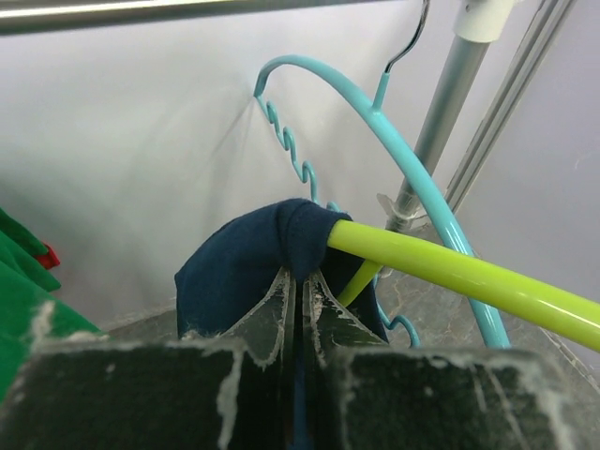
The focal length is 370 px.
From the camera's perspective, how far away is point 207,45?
35.2cm

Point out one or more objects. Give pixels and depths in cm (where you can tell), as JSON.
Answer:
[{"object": "lime hanger", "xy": [450, 272]}, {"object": "navy t-shirt", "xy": [244, 267], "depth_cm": 14.7}, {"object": "teal hanger", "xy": [412, 169]}]

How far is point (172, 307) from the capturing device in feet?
2.019

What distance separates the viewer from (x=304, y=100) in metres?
0.450

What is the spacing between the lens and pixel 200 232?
529 mm

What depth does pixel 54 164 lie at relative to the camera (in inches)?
14.51

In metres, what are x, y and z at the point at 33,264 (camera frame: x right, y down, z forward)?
(-0.292, 0.043, 0.388)

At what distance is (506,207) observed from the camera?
0.722 metres

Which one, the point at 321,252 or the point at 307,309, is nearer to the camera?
the point at 307,309

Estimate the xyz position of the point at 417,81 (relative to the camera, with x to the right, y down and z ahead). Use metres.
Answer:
(0.162, -0.207, 0.526)

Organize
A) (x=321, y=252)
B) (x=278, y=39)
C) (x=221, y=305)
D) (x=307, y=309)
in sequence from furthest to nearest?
(x=278, y=39) → (x=221, y=305) → (x=321, y=252) → (x=307, y=309)

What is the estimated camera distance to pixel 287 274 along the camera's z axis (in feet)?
0.421

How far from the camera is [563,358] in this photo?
24.92 inches

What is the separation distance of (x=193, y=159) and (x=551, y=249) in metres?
0.636

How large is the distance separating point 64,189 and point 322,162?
33.1 cm

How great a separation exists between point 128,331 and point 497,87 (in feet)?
2.448

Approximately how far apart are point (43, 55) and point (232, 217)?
28.9 cm

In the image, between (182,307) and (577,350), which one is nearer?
(182,307)
